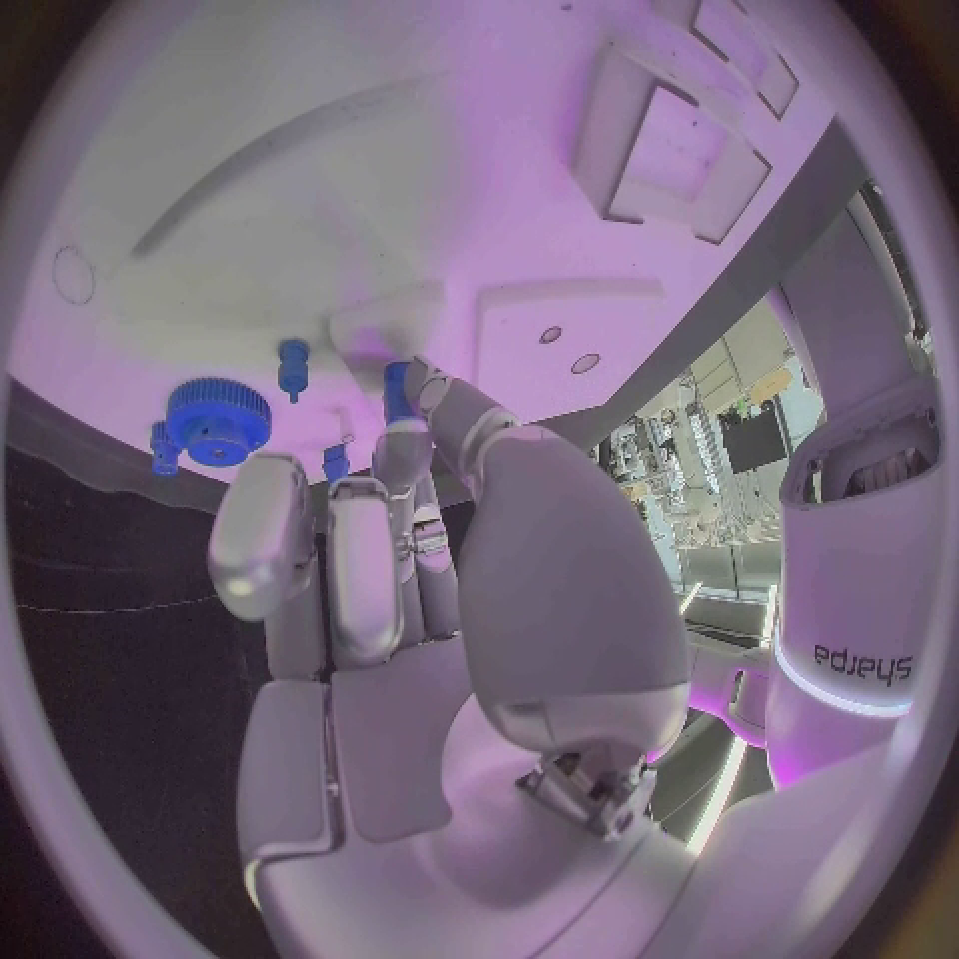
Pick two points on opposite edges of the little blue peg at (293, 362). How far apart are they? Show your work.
Physical size ≈ 2.4 cm
Endpoints: (293, 338), (293, 402)
Size in the image = 402 - 338 = 64 px
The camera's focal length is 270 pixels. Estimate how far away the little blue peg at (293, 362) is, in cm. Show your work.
Depth = focal length · physical size / size in the image = 270 · 2.4 / 64 = 10.1 cm
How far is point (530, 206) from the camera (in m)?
0.076
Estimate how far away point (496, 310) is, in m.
0.114
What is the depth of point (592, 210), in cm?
7.8
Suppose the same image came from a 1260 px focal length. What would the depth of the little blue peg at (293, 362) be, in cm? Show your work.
Depth = focal length · physical size / size in the image = 1260 · 2.4 / 64 = 47.2 cm
